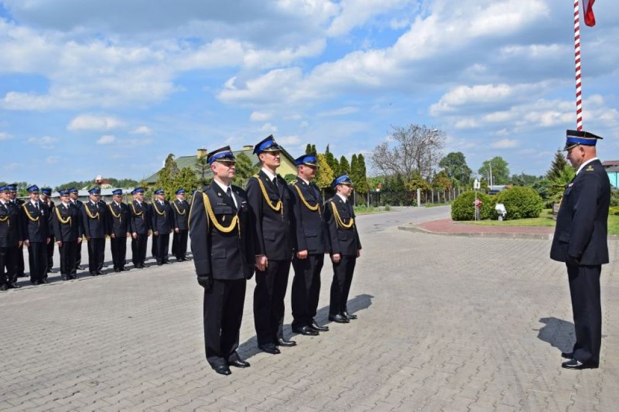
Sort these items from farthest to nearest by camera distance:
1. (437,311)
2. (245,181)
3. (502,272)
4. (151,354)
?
(245,181) > (502,272) > (437,311) > (151,354)

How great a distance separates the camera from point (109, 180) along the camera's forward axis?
261 feet

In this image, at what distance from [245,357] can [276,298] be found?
70 centimetres

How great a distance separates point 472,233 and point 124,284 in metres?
12.1

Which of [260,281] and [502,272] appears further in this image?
[502,272]

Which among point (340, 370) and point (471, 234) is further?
point (471, 234)

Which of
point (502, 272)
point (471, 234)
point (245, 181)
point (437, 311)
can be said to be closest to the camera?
point (437, 311)

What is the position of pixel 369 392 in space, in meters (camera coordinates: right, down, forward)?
(0.49, 1.52, 4.17)

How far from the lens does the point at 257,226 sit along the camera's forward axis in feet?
17.0

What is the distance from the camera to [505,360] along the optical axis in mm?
4930

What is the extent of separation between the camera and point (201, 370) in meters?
4.83

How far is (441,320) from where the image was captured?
6.55 meters

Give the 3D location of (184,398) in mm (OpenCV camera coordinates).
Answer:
(-999, 1547, 4109)

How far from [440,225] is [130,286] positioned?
15.7 metres

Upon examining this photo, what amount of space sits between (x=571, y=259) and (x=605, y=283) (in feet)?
16.8

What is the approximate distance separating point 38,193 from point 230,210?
9005 mm

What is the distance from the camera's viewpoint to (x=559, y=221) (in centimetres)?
495

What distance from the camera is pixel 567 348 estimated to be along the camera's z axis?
17.4 feet

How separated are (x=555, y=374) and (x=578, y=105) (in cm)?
471

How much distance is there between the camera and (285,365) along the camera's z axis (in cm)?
492

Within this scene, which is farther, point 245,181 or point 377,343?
point 245,181

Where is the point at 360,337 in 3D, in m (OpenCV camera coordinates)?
(0.58, 1.49, 5.84)

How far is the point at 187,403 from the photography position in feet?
13.2
